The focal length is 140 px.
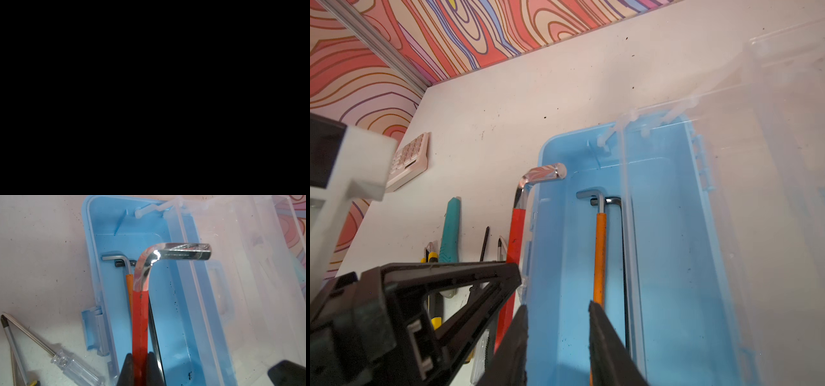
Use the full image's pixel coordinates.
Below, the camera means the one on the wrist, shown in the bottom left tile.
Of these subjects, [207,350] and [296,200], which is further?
[296,200]

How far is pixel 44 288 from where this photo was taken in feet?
0.523

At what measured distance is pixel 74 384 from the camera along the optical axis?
0.540 feet

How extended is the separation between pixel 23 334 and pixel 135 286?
0.153 meters

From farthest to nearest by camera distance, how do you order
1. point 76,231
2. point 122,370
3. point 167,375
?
point 167,375 > point 76,231 > point 122,370

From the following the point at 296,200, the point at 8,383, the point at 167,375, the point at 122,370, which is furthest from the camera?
the point at 296,200

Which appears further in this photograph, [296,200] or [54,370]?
[296,200]

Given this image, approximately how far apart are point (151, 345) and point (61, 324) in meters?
0.131

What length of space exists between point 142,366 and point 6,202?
236 mm

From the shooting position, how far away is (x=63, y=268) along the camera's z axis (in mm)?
173

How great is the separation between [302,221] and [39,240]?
73.4 centimetres

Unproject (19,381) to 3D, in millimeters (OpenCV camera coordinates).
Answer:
(-142, 91, 138)

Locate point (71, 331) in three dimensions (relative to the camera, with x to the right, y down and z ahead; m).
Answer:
(-0.104, 0.049, 0.169)

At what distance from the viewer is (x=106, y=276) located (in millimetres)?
199

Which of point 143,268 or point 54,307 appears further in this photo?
point 54,307

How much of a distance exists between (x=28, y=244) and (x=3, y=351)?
11.8cm

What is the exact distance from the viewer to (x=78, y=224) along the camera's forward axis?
0.190 metres

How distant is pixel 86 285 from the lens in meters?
0.185

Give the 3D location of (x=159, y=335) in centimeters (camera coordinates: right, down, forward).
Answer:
(0.9, 6.7, 23.3)

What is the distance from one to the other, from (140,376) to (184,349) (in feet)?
0.610

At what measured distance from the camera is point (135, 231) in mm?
228

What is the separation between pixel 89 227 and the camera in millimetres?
128

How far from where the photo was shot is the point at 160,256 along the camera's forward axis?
3.53 inches
